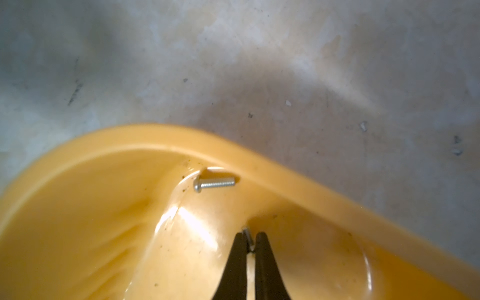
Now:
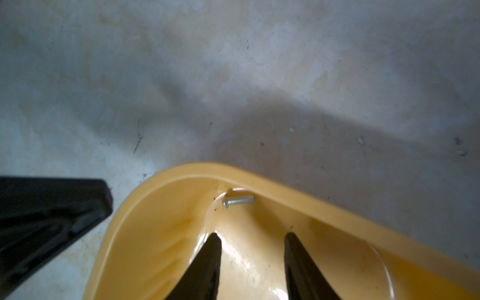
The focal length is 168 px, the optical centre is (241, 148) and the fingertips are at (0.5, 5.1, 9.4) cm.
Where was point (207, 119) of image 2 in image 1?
[180, 73]
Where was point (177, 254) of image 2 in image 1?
[129, 242]
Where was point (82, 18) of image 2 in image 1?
out of view
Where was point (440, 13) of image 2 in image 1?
out of view
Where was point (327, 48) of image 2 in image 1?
[344, 7]
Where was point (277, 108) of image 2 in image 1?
[274, 73]
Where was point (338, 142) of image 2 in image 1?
[339, 124]
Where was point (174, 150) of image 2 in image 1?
[131, 109]
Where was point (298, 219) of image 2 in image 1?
[284, 208]
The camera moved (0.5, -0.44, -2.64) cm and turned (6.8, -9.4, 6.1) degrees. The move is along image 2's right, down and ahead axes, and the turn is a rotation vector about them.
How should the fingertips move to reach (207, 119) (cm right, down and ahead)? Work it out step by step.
In image 1: (180, 73)
Lens distortion: small, but non-square pixels can throw off triangulation
Depth by eye ≈ 13.6 cm
Right of the camera ≈ -2.8 cm
Down from the camera ≈ -2.2 cm
From the fingertips = (right, down, depth) - fingertips = (-2.8, -2.2, 13.6) - (0.5, 5.1, 9.4) = (-3.3, -7.3, 4.2) cm
If I closed now, would that point be between the fingertips? no
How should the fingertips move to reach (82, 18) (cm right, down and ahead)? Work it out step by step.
In image 1: out of view, so can't triangulate
Depth by eye ≈ 17.4 cm
Right of the camera ≈ -16.5 cm
Down from the camera ≈ -12.5 cm
From the fingertips = (right, down, depth) - fingertips = (-16.5, -12.5, 17.4) - (0.5, 5.1, 9.4) = (-17.0, -17.6, 8.0) cm
If I closed now, would that point be between the fingertips? no
